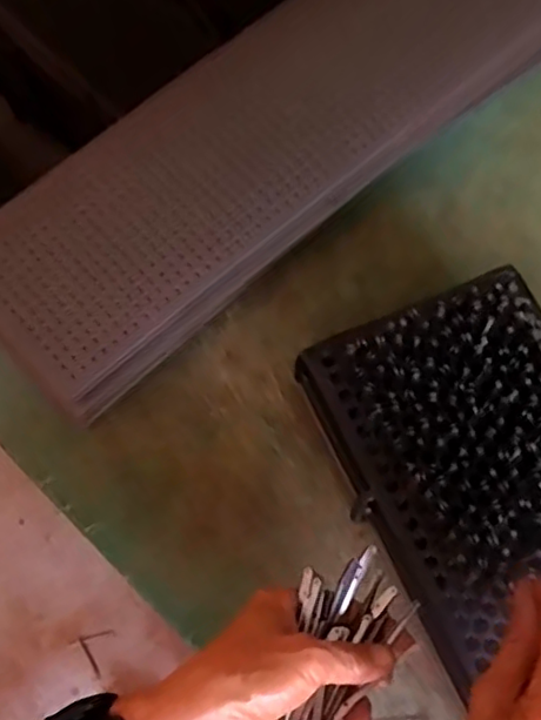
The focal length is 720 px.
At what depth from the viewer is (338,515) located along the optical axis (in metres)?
0.450

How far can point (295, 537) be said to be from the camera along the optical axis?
17.45 inches

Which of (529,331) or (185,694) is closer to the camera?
(185,694)

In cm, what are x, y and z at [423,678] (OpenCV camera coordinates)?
(9.4, 19.4, 40.8)

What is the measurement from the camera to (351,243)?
531mm

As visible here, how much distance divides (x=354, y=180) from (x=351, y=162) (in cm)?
1.3

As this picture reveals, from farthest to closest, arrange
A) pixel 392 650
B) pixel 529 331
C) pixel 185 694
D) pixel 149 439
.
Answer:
pixel 149 439, pixel 529 331, pixel 392 650, pixel 185 694

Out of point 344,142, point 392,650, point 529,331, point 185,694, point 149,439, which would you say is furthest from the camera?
point 344,142

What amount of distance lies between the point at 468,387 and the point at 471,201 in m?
0.198

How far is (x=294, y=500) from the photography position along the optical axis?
0.454 m

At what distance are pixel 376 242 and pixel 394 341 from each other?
0.137m

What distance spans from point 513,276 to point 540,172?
0.477 feet

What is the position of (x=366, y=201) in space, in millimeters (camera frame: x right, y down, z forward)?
(68, -108, 537)

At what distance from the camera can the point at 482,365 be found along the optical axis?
0.407 m

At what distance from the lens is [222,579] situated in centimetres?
43.1

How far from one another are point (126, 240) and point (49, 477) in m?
0.162

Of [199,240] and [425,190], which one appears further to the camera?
[425,190]

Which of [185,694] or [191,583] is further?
[191,583]

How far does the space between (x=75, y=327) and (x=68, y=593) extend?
62.4cm

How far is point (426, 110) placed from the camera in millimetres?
536

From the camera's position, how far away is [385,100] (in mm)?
530

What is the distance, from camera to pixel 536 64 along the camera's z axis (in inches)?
23.06

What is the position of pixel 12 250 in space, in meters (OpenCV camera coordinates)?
(-0.167, -0.067, 0.492)
